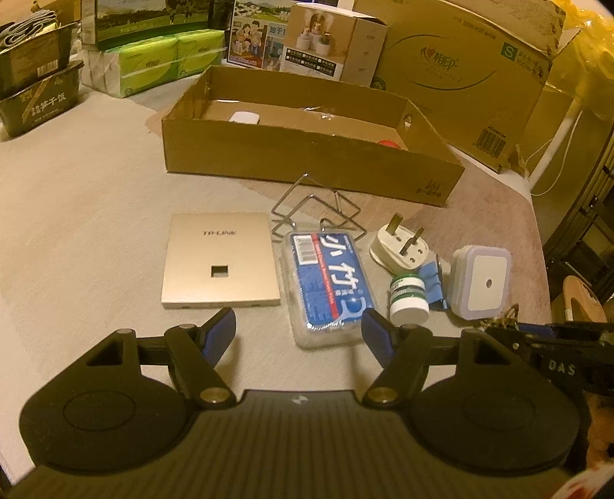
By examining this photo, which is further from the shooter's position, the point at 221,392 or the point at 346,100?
the point at 346,100

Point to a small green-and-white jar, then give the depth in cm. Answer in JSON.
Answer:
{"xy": [408, 299], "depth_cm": 19.8}

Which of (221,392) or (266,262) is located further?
(266,262)

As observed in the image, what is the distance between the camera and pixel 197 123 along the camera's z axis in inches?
9.41

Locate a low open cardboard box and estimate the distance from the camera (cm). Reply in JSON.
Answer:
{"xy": [307, 154], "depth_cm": 27.3}

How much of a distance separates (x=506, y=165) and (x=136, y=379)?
2.345 ft

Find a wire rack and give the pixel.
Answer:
(299, 206)

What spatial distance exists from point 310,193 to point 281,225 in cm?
5.8

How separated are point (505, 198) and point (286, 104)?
1.353ft

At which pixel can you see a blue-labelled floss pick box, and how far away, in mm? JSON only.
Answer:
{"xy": [328, 282], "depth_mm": 191}

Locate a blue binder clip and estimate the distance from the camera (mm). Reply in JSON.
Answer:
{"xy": [432, 286], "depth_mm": 230}

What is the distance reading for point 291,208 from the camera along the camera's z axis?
279 mm

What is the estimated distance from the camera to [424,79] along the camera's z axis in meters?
0.445

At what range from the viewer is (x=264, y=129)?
0.820 ft

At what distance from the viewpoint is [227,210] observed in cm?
26.1

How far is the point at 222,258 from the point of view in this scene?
0.699 feet

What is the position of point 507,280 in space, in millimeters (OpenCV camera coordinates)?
(197, 35, 217)

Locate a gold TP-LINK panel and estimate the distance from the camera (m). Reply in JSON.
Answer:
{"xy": [220, 263], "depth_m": 0.210}

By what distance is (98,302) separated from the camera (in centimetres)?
17.4

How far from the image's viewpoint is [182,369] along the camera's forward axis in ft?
0.228

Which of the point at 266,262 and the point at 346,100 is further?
the point at 346,100

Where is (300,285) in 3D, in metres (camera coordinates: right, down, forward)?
(0.000, 0.027, 0.188)

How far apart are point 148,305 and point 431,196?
12.67 inches
